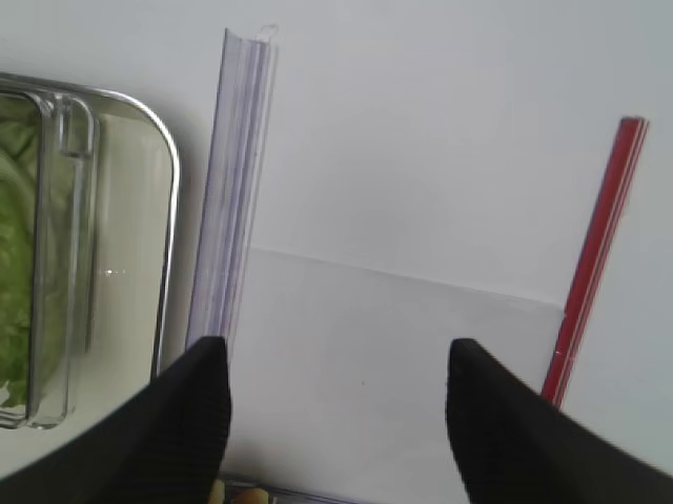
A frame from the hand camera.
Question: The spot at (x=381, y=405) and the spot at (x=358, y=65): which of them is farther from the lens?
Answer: The spot at (x=381, y=405).

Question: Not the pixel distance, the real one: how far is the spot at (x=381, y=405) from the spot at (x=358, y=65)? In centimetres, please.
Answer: Around 16.2 cm.

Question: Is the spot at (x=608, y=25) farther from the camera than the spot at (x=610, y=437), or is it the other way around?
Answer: The spot at (x=610, y=437).

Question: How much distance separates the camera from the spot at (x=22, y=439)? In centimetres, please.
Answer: Around 26.9 cm.

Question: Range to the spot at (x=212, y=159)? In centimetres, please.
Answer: Around 23.3 cm.

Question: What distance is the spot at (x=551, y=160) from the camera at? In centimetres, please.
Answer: Around 22.6 cm.

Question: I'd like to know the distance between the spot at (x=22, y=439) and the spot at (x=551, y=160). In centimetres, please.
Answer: Around 29.6 cm.

